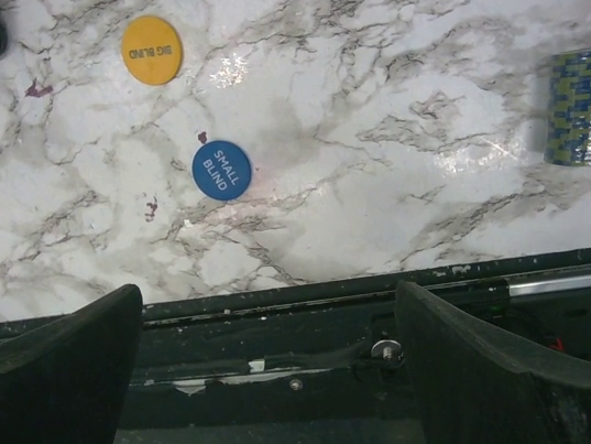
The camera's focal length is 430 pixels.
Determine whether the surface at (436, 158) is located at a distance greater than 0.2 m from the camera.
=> yes
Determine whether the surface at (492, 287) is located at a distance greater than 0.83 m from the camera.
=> no
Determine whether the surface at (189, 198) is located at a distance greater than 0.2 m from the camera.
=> yes
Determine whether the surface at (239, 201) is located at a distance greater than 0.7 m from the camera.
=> no
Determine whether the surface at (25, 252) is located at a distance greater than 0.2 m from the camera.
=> yes
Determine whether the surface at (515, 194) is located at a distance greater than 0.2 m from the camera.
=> yes
